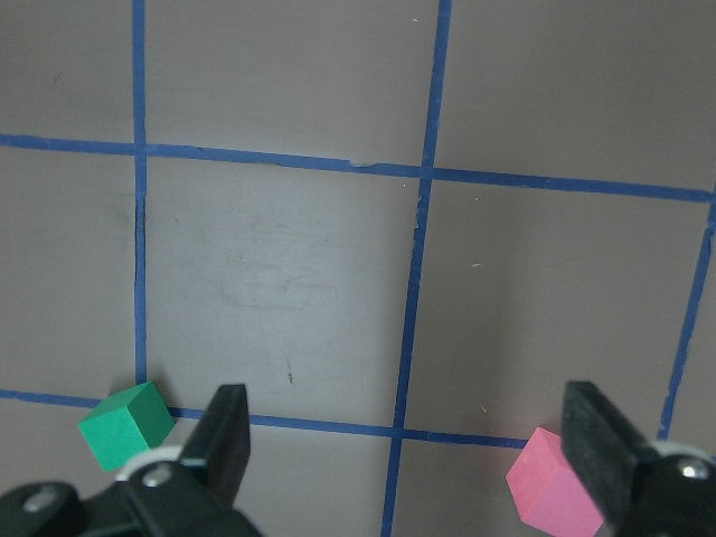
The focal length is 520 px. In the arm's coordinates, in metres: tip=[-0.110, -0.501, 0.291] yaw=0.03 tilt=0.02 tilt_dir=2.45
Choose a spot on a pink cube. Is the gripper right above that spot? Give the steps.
Pink cube: at (554, 482)
Going straight down, the gripper lands at: (394, 248)
Offset right in the picture ≈ 0.121 m
Offset up in the picture ≈ -0.176 m
Picture right, in the arm's axes = (cos(yaw), sin(yaw)) = (cos(0.03), sin(0.03)) = (1.000, 0.030)
Picture up, in the arm's axes = (-sin(yaw), cos(yaw)) = (-0.030, 1.000)
Move = offset right * picture right + offset up * picture up = 0.121 * (1.000, 0.030) + (-0.176) * (-0.030, 1.000) = (0.126, -0.172) m
Target = tip + move = (-0.110, -0.501) + (0.126, -0.172) = (0.016, -0.673) m
Length of the move = sqrt(0.126^2 + (-0.172)^2) = 0.213 m
Lined up (within 0.02 m)? 0.213 >= 0.02, so no
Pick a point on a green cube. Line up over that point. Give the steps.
Green cube: at (124, 425)
Going straight down, the gripper lands at: (394, 248)
Offset right in the picture ≈ -0.220 m
Offset up in the picture ≈ -0.134 m
Picture right, in the arm's axes = (cos(yaw), sin(yaw)) = (cos(0.03), sin(0.03)) = (1.000, 0.030)
Picture up, in the arm's axes = (-sin(yaw), cos(yaw)) = (-0.030, 1.000)
Move = offset right * picture right + offset up * picture up = -0.220 * (1.000, 0.030) + (-0.134) * (-0.030, 1.000) = (-0.216, -0.141) m
Target = tip + move = (-0.110, -0.501) + (-0.216, -0.141) = (-0.326, -0.642) m
Length of the move = sqrt((-0.216)^2 + (-0.141)^2) = 0.258 m
Lined up to begin with (within 0.02 m)? 0.258 >= 0.02, so no
